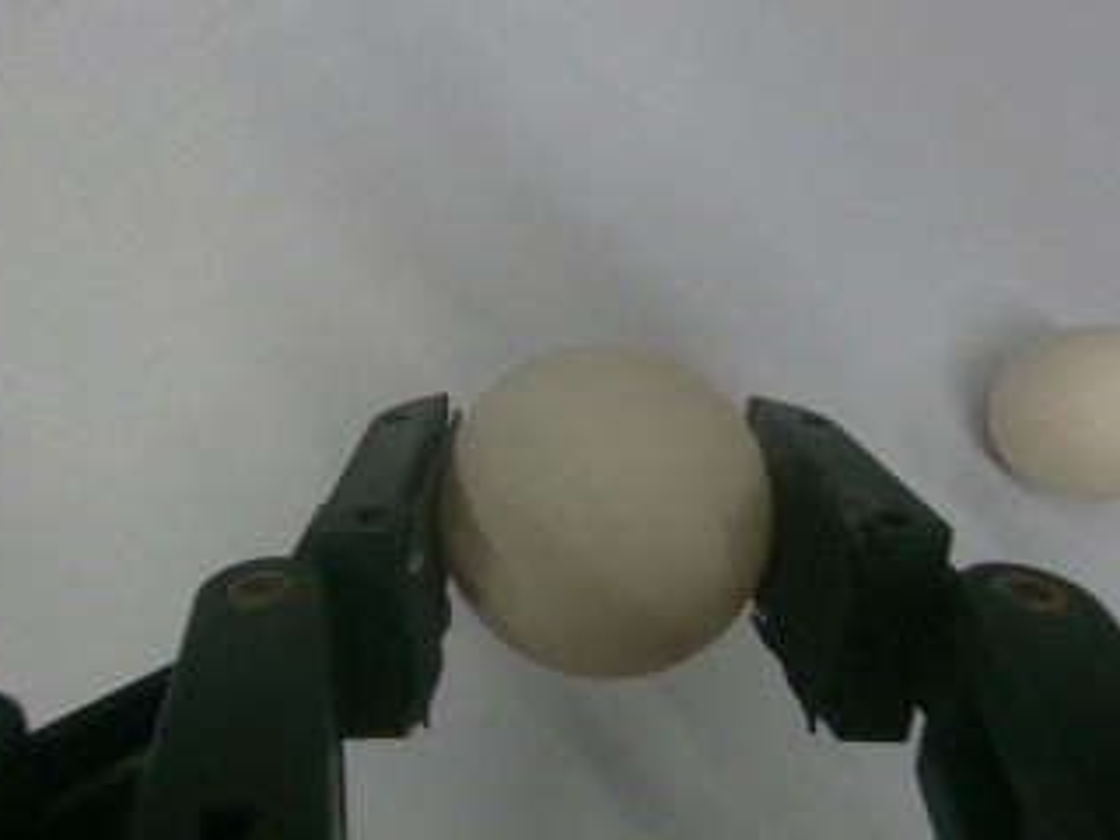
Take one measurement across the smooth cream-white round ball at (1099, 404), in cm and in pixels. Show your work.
Actual span ≈ 3.8 cm
Opposite edges: (1099, 327), (1099, 498)
Apparent span = 498 - 327 = 171 px
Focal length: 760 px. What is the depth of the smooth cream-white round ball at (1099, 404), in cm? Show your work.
Distance = focal length * actual span / apparent span = 760 * 3.8 / 171 = 16.9 cm
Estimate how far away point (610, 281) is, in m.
0.190
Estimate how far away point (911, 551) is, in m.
0.069
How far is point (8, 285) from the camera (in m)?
0.173
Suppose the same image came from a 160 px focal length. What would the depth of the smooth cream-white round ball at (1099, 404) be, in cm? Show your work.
Distance = focal length * actual span / apparent span = 160 * 3.8 / 171 = 3.6 cm
